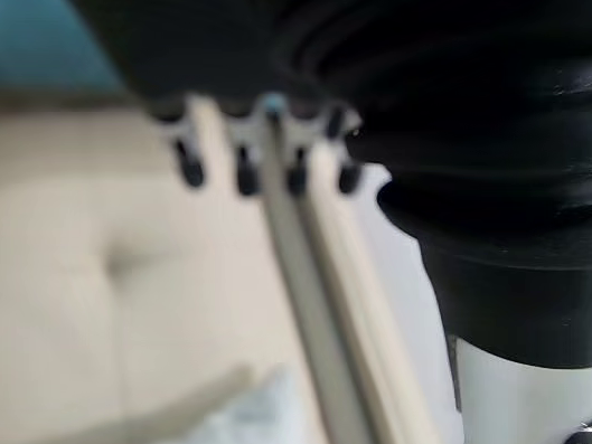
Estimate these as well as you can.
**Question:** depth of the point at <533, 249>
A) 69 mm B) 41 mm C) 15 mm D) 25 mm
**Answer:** A)

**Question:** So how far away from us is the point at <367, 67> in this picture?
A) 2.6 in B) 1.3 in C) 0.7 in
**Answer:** A)

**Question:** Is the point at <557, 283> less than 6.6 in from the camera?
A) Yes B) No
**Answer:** A)

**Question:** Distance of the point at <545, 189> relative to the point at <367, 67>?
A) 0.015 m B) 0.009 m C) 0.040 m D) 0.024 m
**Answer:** C)

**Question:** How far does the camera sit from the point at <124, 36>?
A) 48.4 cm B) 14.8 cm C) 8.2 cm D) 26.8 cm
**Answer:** C)

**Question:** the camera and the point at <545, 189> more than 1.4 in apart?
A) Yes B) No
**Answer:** A)

